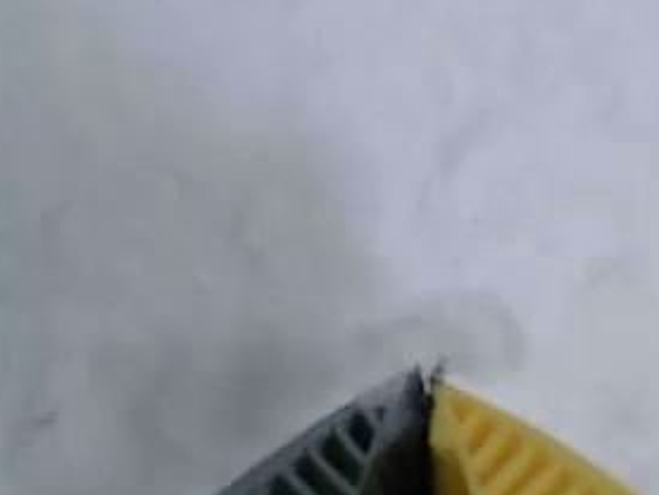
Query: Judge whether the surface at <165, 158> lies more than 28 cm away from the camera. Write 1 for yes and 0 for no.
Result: 0
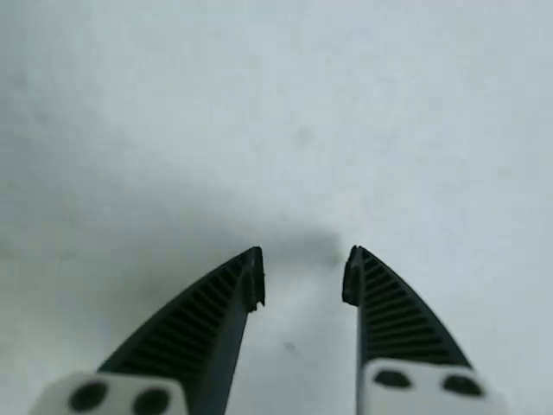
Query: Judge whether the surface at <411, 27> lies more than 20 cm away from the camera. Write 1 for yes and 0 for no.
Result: 0
